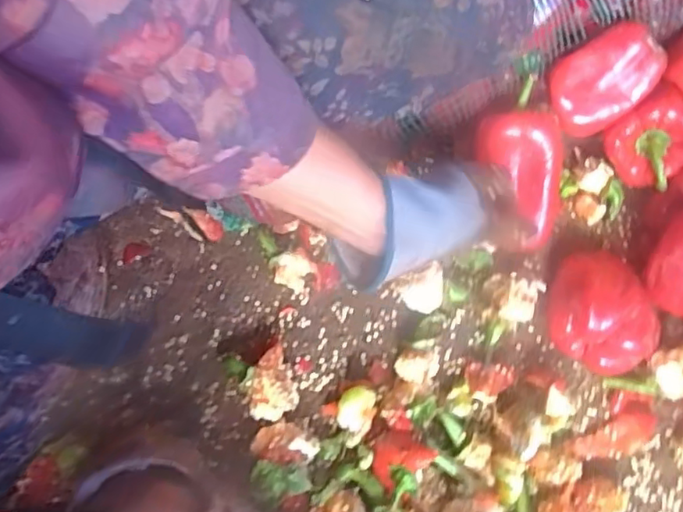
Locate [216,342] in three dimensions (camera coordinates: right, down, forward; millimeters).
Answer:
(-102, 70, 529)

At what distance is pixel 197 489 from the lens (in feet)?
1.433

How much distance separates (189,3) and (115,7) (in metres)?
0.040

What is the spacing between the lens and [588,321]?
447 mm

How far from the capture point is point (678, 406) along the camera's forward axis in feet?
1.519

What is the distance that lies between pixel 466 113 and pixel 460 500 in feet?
1.013

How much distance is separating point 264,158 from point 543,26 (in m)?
0.260

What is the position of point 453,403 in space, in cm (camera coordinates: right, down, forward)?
(9.5, 11.9, 48.6)

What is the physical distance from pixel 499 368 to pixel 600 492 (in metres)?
0.116

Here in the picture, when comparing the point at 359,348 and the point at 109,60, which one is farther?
the point at 359,348

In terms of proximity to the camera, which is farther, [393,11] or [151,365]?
[151,365]

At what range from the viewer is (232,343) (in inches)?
20.76

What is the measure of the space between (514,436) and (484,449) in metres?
0.028

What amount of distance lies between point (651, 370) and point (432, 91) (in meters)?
0.291

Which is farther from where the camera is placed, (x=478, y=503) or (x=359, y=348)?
(x=359, y=348)

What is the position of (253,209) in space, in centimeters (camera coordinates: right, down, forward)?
(-6.7, -4.0, 47.7)

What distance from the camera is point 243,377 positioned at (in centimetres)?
49.1

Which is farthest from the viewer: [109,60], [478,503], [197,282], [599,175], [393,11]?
[197,282]

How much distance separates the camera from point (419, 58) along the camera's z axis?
0.318m

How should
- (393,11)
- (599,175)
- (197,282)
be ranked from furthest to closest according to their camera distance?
(197,282) → (599,175) → (393,11)

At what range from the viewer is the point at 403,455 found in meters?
0.459

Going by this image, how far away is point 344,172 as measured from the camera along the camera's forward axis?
34.9cm

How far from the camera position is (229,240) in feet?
1.788
